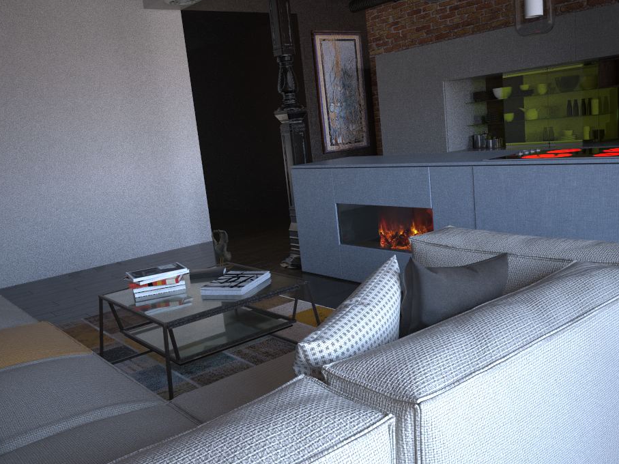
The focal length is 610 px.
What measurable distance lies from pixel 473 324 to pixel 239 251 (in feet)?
15.3

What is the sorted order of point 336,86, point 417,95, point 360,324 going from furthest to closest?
point 336,86
point 417,95
point 360,324

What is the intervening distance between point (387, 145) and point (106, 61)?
3.12 m

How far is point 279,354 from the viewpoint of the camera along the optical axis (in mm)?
3065

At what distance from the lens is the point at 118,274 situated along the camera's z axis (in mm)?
5422

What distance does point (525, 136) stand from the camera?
5.94m

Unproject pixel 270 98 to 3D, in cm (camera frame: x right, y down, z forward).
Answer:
(-50, -173, 788)

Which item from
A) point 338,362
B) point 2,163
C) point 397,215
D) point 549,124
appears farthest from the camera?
point 549,124

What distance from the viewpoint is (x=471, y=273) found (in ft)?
5.32

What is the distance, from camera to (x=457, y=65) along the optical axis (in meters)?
6.01

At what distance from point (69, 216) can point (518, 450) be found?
17.3 ft

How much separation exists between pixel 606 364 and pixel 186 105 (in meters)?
5.57

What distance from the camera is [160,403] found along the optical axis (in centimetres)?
181

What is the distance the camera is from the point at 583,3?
564 centimetres

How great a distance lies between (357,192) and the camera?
160 inches

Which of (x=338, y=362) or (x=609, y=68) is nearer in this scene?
(x=338, y=362)

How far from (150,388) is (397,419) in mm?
2002

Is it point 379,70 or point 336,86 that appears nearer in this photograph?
point 379,70

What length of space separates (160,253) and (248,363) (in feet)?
11.5

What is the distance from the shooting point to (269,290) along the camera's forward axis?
2784 mm

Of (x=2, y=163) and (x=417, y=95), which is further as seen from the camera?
(x=417, y=95)

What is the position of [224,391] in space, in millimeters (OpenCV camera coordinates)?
(-256, 478, 1806)

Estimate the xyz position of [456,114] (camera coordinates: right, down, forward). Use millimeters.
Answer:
(1541, -1223, 6350)
